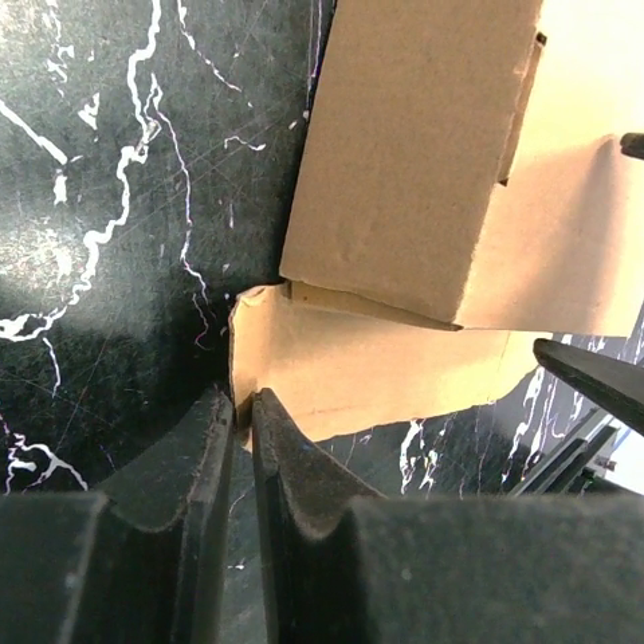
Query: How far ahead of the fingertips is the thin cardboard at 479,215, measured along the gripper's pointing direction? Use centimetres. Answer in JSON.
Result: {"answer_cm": 1.0}
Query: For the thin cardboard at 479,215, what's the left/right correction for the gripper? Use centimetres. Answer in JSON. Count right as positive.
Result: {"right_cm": 4.9}
